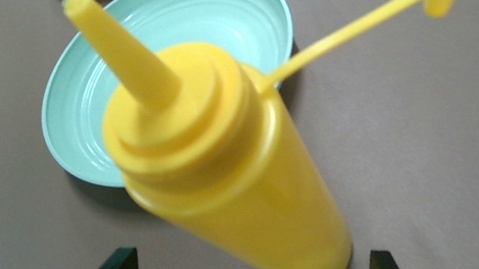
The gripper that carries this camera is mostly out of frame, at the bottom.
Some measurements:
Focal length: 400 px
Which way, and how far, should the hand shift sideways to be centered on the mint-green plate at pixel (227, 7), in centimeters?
3.4cm to the left

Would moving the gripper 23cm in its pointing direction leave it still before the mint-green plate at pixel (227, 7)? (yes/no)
no

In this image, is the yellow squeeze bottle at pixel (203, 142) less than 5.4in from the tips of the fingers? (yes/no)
yes

